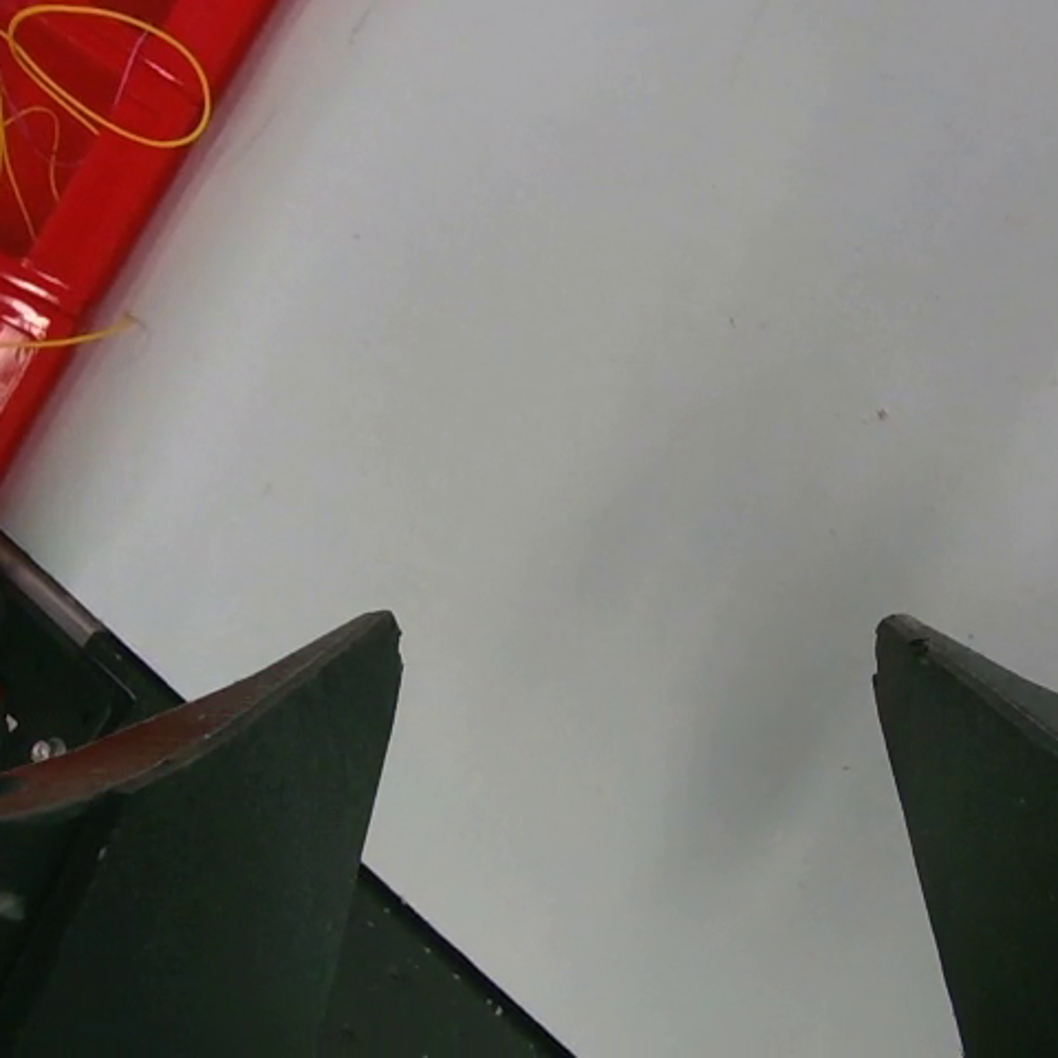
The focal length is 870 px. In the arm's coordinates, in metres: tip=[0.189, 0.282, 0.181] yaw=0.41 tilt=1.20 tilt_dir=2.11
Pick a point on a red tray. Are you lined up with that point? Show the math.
Red tray: at (45, 270)
Going straight down, the gripper lands at: (787, 711)
Offset right in the image ≈ -0.324 m
Offset up in the image ≈ 0.206 m
Image right, in the arm's axes = (cos(yaw), sin(yaw)) = (cos(0.41), sin(0.41)) = (0.917, 0.399)
Image up, in the arm's axes = (-sin(yaw), cos(yaw)) = (-0.399, 0.917)
Move = offset right × image right + offset up × image up = -0.324 × (0.917, 0.399) + 0.206 × (-0.399, 0.917) = (-0.379, 0.060) m
Goal = tip + move = (0.189, 0.282) + (-0.379, 0.060) = (-0.190, 0.342) m
Length of the move = √((-0.379)² + 0.060²) = 0.384 m
Lined up (within 0.02 m)? 0.384 ≥ 0.02, so no
